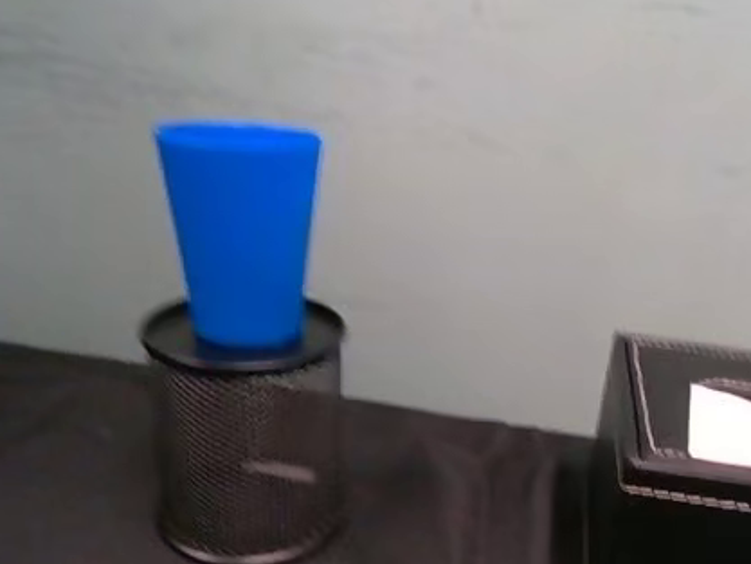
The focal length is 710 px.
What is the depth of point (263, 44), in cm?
65.9
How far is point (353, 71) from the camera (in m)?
0.66
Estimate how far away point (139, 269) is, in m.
0.77
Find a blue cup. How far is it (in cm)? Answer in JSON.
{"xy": [242, 181], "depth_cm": 25.2}
